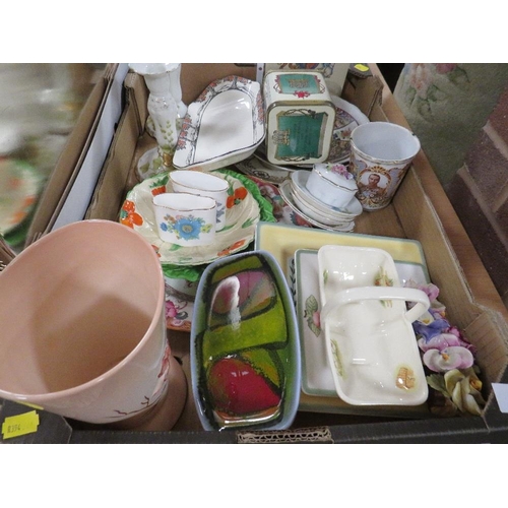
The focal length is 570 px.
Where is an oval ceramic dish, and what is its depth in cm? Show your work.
Position in the image: (245, 344)
Edge pixels: (243, 253), (247, 428)
Span in the image = sqrt((247 - 243)**2 + (428 - 253)**2) = 175 px
True span ~ 16.7 cm
Distance from the camera = focal length * true span / span in the image = 570 * 16.7 / 175 = 54.4 cm
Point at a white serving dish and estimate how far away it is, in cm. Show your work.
Position in the image: (371, 328)
Edge pixels: (346, 247), (391, 403)
Span in the image = sqrt((391 - 346)**2 + (403 - 247)**2) = 162 px
True span ~ 16.4 cm
Distance from the camera = focal length * true span / span in the image = 570 * 16.4 / 162 = 57.7 cm
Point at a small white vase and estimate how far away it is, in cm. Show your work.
Position in the image: (162, 114)
Edge pixels: (160, 172), (163, 63)
Span in the image = sqrt((163 - 160)**2 + (172 - 63)**2) = 109 px
True span ~ 13.8 cm
Distance from the camera = focal length * true span / span in the image = 570 * 13.8 / 109 = 72.2 cm
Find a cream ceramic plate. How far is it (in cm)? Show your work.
Position in the image: (317, 240)
Edge pixels: (315, 230), (378, 415)
Span in the image = sqrt((378 - 315)**2 + (415 - 230)**2) = 195 px
True span ~ 22.5 cm
Distance from the camera = focal length * true span / span in the image = 570 * 22.5 / 195 = 65.8 cm
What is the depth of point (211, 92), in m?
0.860
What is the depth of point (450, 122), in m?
0.903
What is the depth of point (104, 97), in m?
0.705
